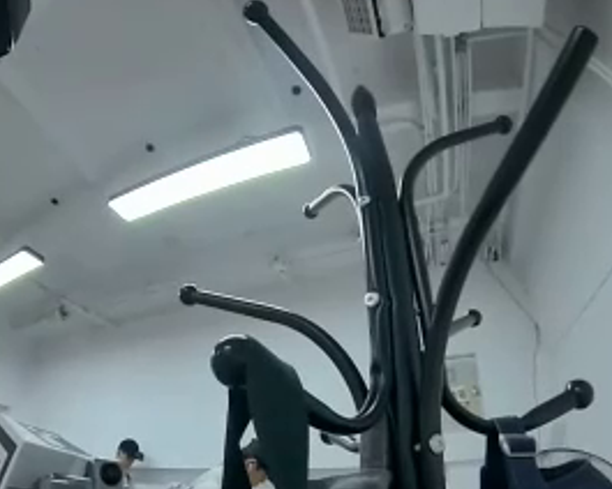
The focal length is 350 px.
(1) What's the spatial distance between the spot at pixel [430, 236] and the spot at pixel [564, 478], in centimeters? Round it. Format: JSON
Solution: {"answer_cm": 249}
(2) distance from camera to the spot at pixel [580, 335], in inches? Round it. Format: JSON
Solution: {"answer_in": 59}
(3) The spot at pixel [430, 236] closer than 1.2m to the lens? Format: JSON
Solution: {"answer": false}
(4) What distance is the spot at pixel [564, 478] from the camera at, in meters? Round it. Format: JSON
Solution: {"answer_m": 0.14}
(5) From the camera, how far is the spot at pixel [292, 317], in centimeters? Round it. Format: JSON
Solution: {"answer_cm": 28}
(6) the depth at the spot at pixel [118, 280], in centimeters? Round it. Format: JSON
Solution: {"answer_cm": 318}
